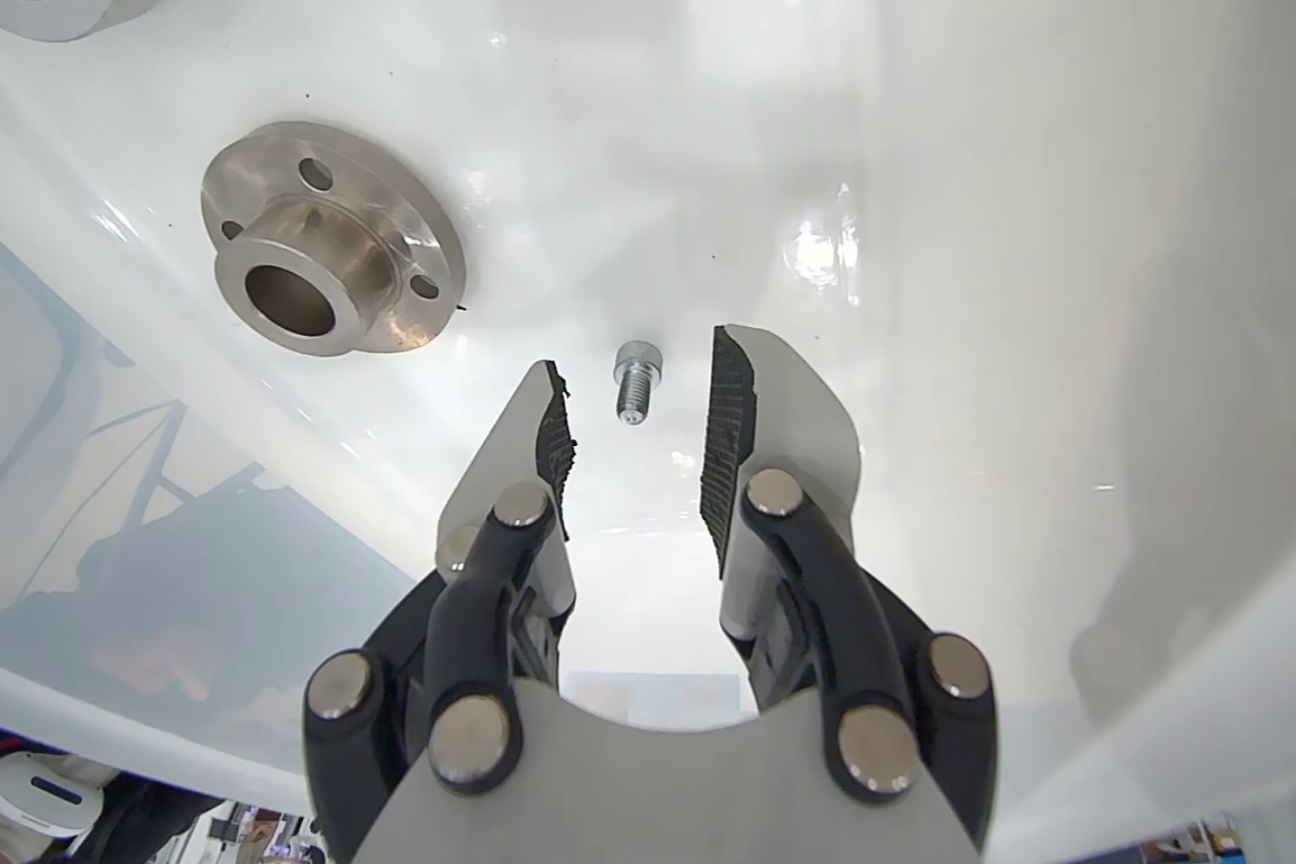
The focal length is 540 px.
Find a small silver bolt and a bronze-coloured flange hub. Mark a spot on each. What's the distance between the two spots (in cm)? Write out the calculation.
Small silver bolt: at (631, 384), depth ≈ 13.4 cm
Bronze-coloured flange hub: at (328, 253), depth ≈ 10.4 cm
Gap across the image ≈ 6.1 cm
Depth gap = 13.4 - 10.4 = 3.0 cm
Straight-line distance = √(gap across the image² + depth gap²) = √(6.1² + 3.0²) = 6.8 cm
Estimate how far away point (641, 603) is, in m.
0.265
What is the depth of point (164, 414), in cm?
18.5
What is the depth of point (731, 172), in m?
0.105
